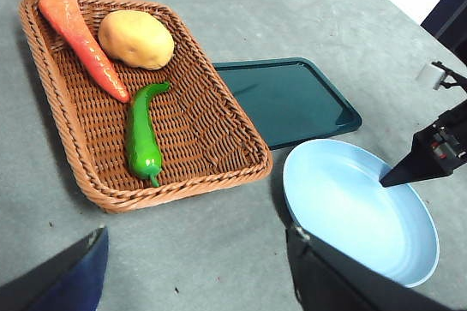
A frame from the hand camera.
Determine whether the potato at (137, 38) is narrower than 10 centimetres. yes
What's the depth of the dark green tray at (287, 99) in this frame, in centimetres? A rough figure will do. 57 centimetres
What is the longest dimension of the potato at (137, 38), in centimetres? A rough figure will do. 9 centimetres
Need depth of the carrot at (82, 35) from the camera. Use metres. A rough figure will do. 0.42 metres
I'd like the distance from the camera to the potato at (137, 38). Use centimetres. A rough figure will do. 44 centimetres
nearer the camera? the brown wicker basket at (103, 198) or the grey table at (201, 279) the brown wicker basket
